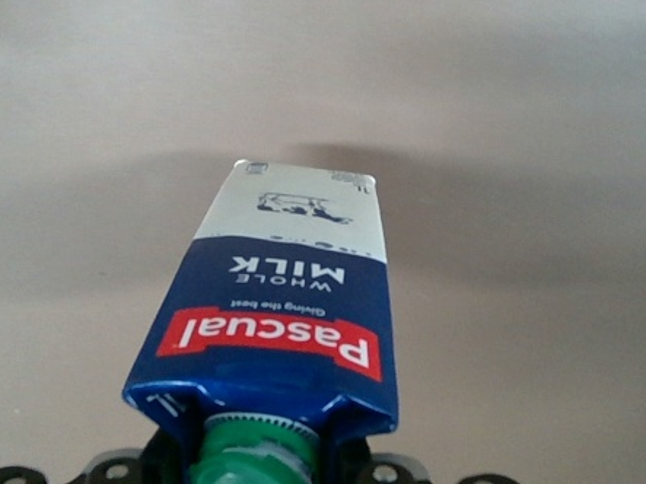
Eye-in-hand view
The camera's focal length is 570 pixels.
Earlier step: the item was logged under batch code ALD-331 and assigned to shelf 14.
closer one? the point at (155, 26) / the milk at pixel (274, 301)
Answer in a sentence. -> Comparing how far the point at (155, 26) and the milk at pixel (274, 301) are from the camera, the nearer is the milk at pixel (274, 301).
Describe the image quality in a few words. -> Slightly soft and grainy, with dull lighting
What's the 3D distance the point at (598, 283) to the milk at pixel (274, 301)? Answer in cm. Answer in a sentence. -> Going straight from the point at (598, 283) to the milk at pixel (274, 301) covers 33.2 cm.
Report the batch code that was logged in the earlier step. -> The batch code logged was ALD-331.
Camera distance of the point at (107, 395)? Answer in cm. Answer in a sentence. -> The point at (107, 395) is at a depth of 45.2 cm.
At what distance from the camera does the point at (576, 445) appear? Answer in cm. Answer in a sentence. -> Relative to the camera, the point at (576, 445) sits at a depth of 46.7 cm.
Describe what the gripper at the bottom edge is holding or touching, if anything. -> It appears to be gripping a milk carton around its capped end.
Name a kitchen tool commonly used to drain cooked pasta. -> A colander
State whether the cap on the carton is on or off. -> On
